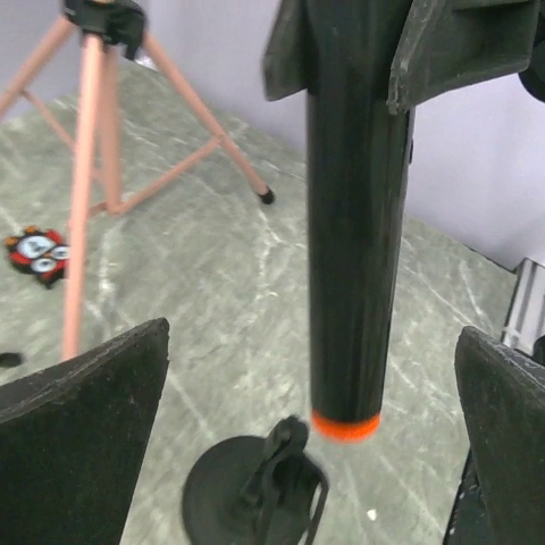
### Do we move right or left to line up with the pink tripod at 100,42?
left

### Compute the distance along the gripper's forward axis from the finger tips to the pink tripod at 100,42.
~29.6 centimetres

